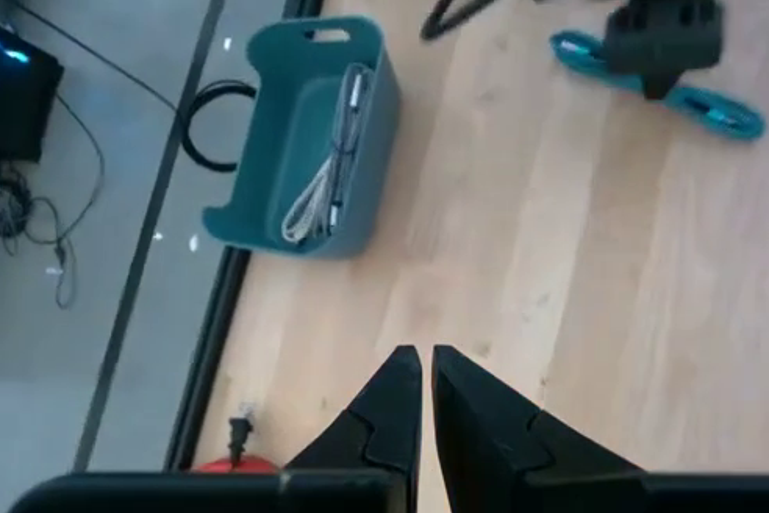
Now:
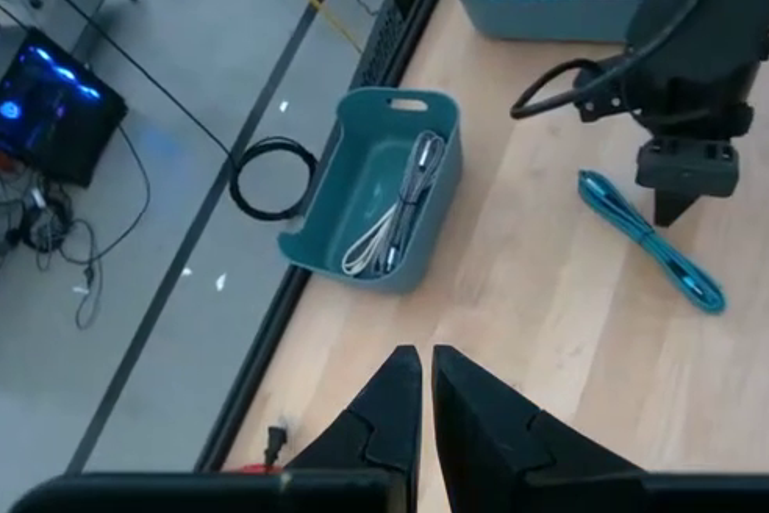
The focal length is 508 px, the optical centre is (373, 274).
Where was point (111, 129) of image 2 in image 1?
[50, 95]
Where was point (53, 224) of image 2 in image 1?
[12, 206]
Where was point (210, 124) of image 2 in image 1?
[150, 81]
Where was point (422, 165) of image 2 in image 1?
[355, 104]
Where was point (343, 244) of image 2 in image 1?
[280, 209]
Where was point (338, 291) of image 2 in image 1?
[284, 261]
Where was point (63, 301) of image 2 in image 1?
[39, 284]
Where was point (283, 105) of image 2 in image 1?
[227, 43]
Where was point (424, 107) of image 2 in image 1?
[346, 36]
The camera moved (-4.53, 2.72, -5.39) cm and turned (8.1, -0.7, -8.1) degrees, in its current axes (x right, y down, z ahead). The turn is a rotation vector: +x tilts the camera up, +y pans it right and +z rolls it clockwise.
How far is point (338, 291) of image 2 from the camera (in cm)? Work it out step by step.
Same point in image 1: (284, 261)
Lens distortion: small
With the camera's turn undone = (284, 261) rotated by (-8.1, 0.7, 8.1) degrees = (288, 321)
Shift in x = 288 - 338 = -50 px
Pixels from centre = 288 - 373 = -85 px
Depth = (focal length × move right - pixels from centre × move ahead) / shift = (508 × (-4.53) - (-85) × (-5.39)) / (-50) = (-2301.24 - 458.15) / (-50) = -2759.39 / (-50) = 55.2 cm
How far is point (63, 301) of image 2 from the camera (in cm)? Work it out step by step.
Same point in image 1: (39, 284)
Lens distortion: small
With the camera's turn undone = (39, 284) rotated by (-8.1, 0.7, 8.1) degrees = (43, 309)
Shift in x = 43 - 63 = -20 px
Pixels from centre = 43 - 373 = -330 px
Depth = (focal length × move right - pixels from centre × move ahead) / shift = (508 × (-4.53) - (-330) × (-5.39)) / (-20) = (-2301.24 - 1778.7) / (-20) = -4079.94 / (-20) = 204.0 cm
